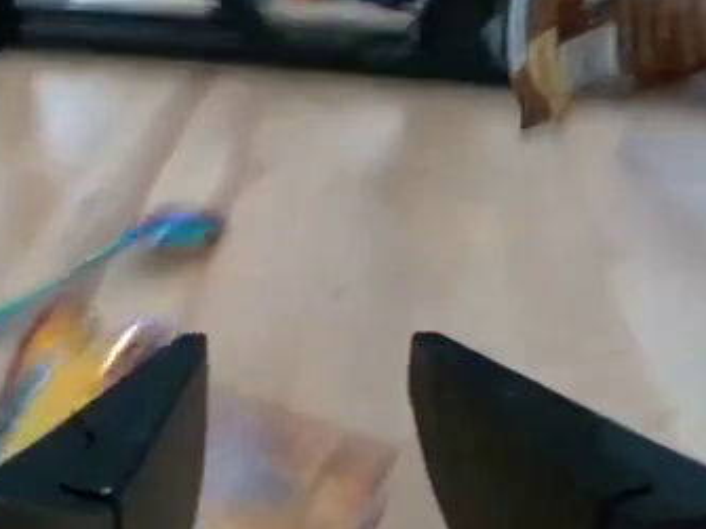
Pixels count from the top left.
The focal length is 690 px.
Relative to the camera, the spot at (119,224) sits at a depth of 337 mm.
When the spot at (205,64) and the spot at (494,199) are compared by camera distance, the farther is the spot at (205,64).
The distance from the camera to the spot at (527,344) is 300 mm.
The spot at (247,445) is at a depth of 163 mm.
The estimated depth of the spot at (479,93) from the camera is 507 mm.
